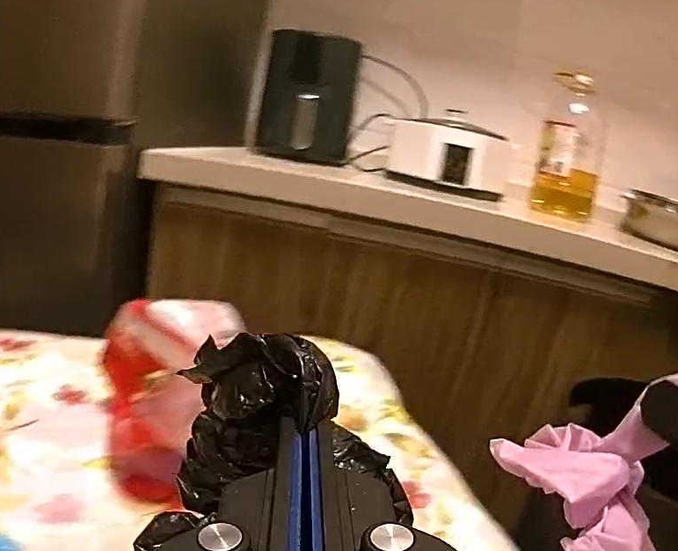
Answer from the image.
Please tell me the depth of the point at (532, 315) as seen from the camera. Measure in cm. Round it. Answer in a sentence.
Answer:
Seen from the camera, the point at (532, 315) lies at a depth of 86 cm.
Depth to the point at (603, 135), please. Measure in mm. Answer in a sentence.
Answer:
The point at (603, 135) is at a depth of 1099 mm.
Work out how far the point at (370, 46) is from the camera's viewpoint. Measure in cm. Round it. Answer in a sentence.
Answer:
The camera is separated from the point at (370, 46) by 132 cm.
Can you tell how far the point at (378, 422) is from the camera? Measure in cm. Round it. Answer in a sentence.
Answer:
From the lens, the point at (378, 422) is about 45 cm away.
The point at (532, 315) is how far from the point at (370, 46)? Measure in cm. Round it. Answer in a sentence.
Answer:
Between the point at (370, 46) and the point at (532, 315), the distance is 84 cm.
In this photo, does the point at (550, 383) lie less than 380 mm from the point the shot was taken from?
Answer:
No.
